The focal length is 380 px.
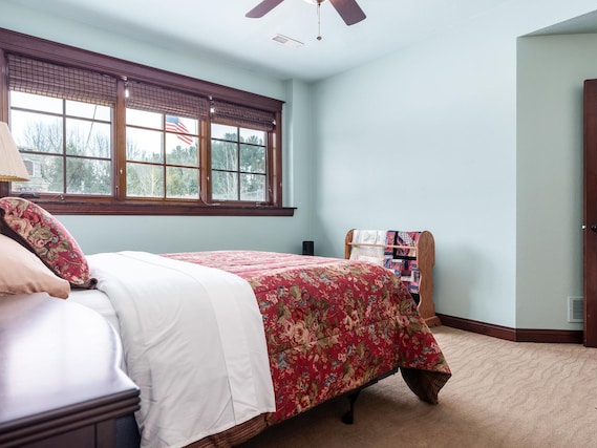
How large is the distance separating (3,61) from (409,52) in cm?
349

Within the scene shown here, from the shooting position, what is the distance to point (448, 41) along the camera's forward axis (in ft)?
11.4

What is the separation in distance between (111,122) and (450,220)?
319cm

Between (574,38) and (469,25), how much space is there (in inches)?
30.8

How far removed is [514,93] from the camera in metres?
3.09

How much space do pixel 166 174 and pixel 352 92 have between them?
2.23m

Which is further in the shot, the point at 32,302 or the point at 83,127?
the point at 83,127

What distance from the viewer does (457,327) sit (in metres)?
3.42

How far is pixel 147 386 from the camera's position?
1.06 meters

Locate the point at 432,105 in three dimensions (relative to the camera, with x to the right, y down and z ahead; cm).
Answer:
(126, -111, 362)

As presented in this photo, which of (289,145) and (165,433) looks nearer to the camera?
(165,433)

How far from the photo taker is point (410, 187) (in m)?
3.76

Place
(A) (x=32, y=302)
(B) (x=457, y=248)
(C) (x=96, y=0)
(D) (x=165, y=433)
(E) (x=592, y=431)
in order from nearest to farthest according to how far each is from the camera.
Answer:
1. (A) (x=32, y=302)
2. (D) (x=165, y=433)
3. (E) (x=592, y=431)
4. (C) (x=96, y=0)
5. (B) (x=457, y=248)

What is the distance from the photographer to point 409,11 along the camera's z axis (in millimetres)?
3109

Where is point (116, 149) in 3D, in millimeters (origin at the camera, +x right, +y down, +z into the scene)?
(-1648, -676, 3391)

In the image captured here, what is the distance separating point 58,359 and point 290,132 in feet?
14.3

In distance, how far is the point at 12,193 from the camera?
2818 millimetres

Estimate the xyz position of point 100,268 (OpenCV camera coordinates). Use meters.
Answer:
(-0.82, 0.18, 1.54)

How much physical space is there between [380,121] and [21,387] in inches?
159

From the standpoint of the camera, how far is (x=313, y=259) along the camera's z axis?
6.90 feet

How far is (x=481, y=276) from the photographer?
3.29 m

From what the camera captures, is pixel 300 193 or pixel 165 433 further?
pixel 300 193

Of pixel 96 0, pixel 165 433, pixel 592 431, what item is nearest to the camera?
pixel 165 433
